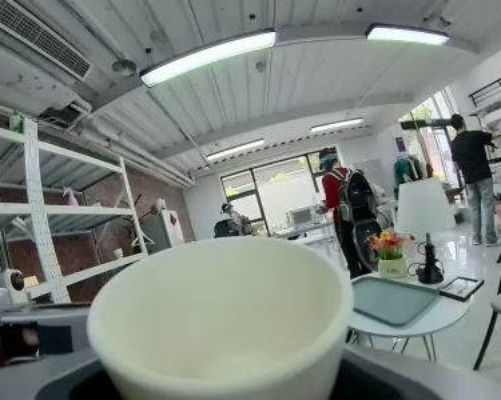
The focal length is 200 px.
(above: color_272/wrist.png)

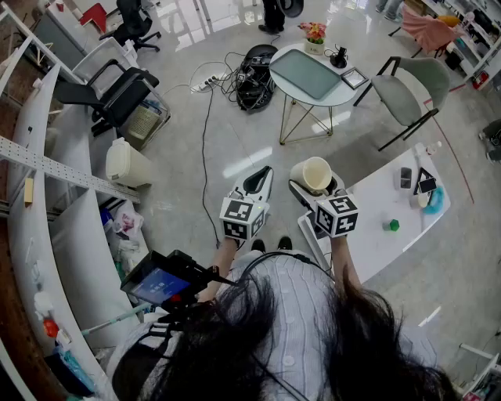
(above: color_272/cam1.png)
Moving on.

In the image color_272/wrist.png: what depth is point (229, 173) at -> Approximately 522cm
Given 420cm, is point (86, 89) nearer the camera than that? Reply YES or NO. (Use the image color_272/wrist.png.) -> YES
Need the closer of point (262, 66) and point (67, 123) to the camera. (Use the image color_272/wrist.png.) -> Point (67, 123)
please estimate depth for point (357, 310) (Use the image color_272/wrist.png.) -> Approximately 55cm
